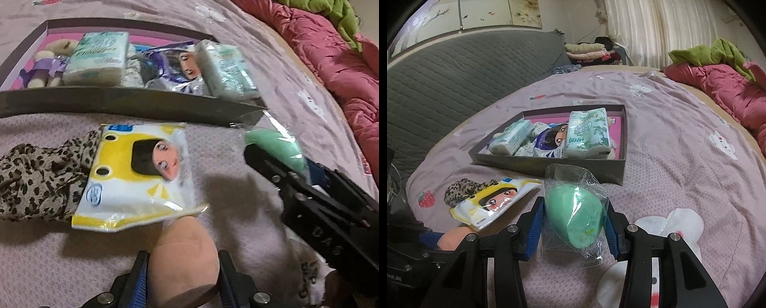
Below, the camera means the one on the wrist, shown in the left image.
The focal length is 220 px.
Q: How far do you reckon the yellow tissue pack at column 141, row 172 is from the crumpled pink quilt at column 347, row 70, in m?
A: 0.889m
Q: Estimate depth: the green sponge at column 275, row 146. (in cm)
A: 16.3cm
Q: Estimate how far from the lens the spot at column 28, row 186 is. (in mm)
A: 101mm
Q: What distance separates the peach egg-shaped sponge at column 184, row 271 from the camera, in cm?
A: 8.6cm
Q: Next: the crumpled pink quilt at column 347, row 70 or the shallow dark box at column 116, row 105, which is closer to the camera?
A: the shallow dark box
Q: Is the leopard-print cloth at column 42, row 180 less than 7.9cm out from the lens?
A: no
